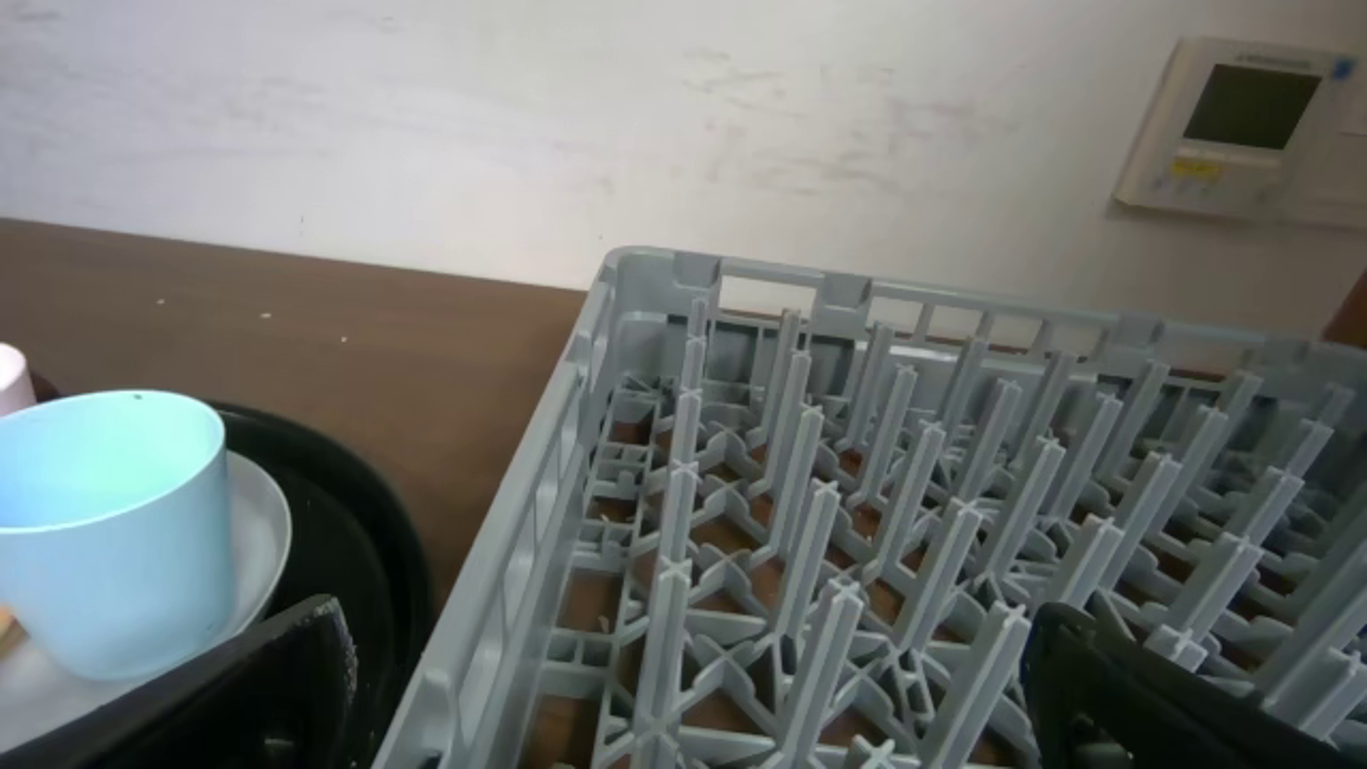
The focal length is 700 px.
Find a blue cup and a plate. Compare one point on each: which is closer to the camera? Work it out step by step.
Blue cup: at (116, 526), depth: about 20.5 cm
Plate: at (50, 697), depth: about 24.2 cm
Depths: 20.5 < 24.2
Closer: blue cup
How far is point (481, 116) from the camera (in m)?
0.555
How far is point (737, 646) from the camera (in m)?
0.279
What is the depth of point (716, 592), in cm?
31.3
